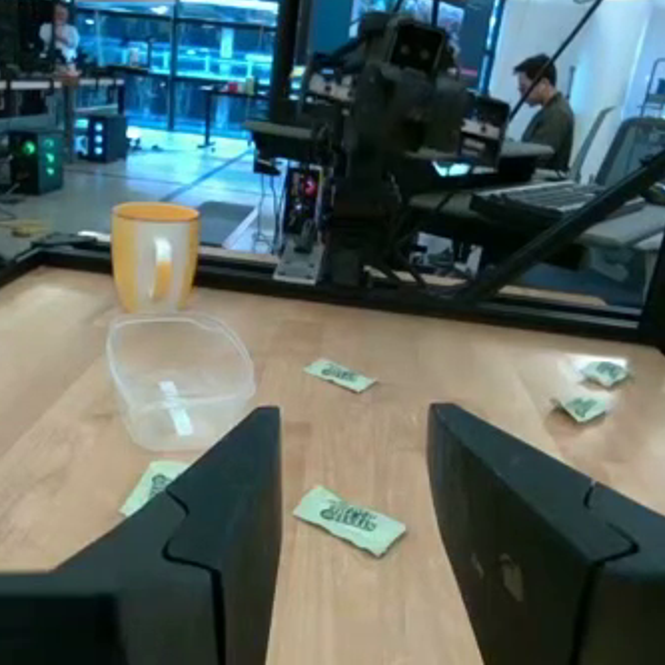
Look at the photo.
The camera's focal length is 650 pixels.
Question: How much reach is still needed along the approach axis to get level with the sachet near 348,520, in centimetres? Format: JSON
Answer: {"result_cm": 21.5}

